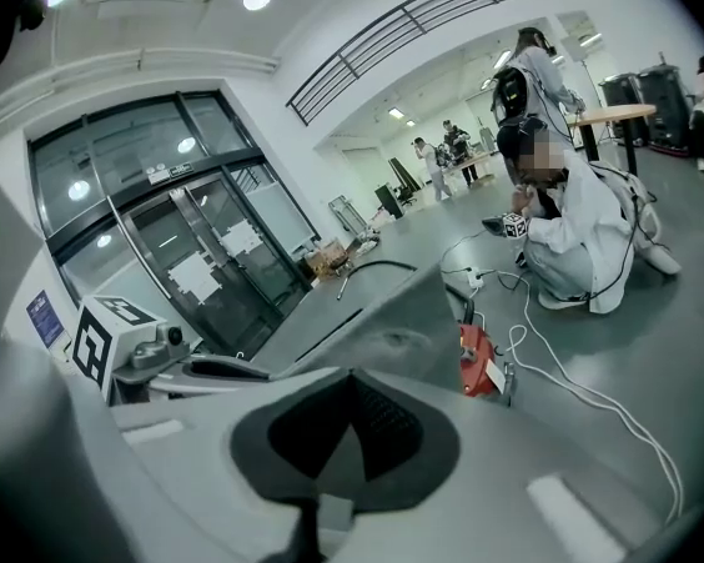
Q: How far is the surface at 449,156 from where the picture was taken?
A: 3.242 meters.
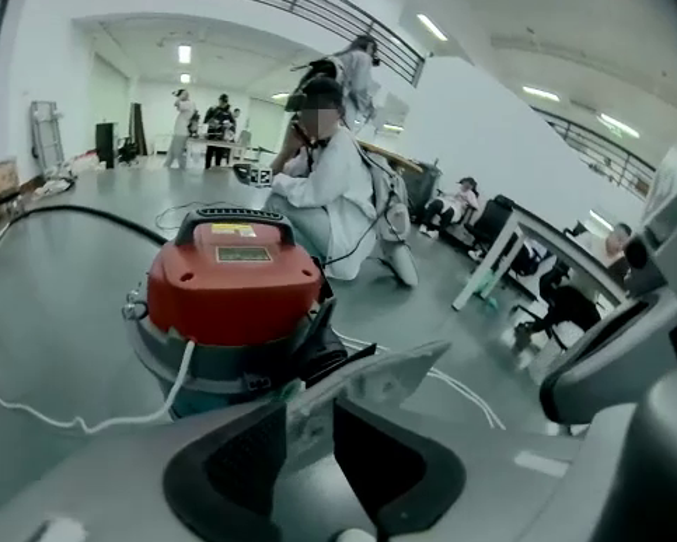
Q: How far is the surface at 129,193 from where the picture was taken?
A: 1.346 meters.
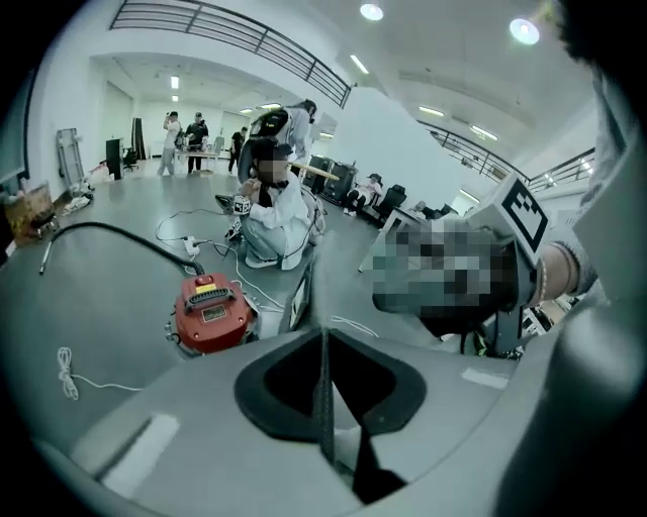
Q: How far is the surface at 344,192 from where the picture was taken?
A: 3.767 meters.
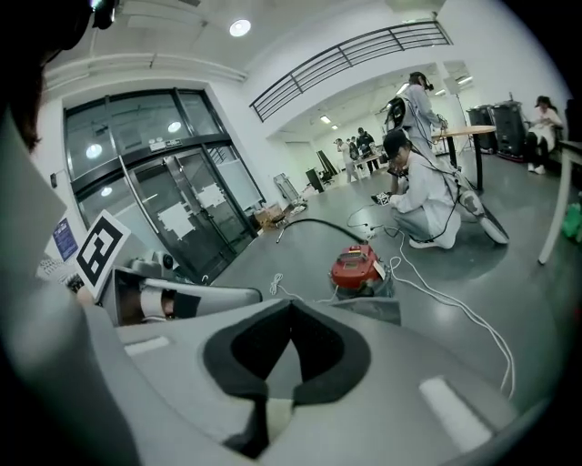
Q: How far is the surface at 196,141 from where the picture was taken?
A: 2.289 meters.
